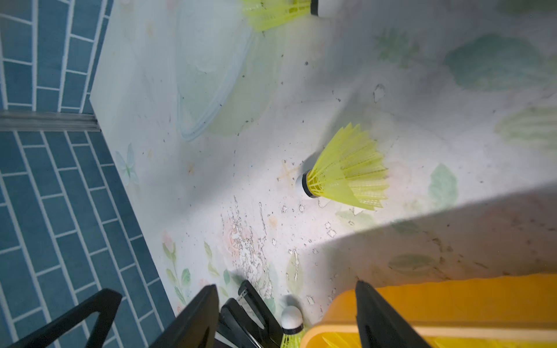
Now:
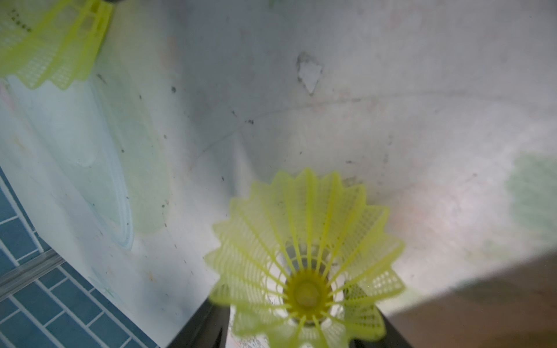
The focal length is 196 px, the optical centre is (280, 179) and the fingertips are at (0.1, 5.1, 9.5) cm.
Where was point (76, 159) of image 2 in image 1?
[196, 63]
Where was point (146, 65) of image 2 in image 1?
[298, 44]
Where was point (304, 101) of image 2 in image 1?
[371, 104]
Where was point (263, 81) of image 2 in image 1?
[356, 85]
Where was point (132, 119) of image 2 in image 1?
[266, 63]
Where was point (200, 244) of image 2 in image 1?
[257, 156]
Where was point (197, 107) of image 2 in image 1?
[314, 78]
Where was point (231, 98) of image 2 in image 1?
[335, 84]
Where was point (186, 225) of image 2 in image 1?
[255, 140]
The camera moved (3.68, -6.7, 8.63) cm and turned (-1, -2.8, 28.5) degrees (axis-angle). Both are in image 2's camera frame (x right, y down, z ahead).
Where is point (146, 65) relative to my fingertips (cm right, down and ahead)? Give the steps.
In image 1: (298, 44)
Lens distortion: small, but non-square pixels can throw off triangulation
Depth ≈ 10.6 cm
Right of the camera ≈ -7.3 cm
Down from the camera ≈ -5.8 cm
Offset = (right, down, depth) - fingertips = (-7.3, -5.8, 10.6) - (0.1, 5.1, 9.5) = (-7.4, -10.9, 1.1) cm
Would the fingertips close on that exact spot? no
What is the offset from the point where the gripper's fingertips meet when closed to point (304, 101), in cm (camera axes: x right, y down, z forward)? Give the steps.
In image 1: (371, 104)
Lens distortion: small, but non-square pixels can throw off triangulation
Depth ≈ 8.0 cm
Right of the camera ≈ 1.0 cm
Down from the camera ≈ -3.0 cm
Offset = (right, down, depth) - fingertips = (1.0, -3.0, 8.0) - (0.1, 5.1, 9.5) = (0.9, -8.1, -1.5) cm
Would the fingertips close on that exact spot? no
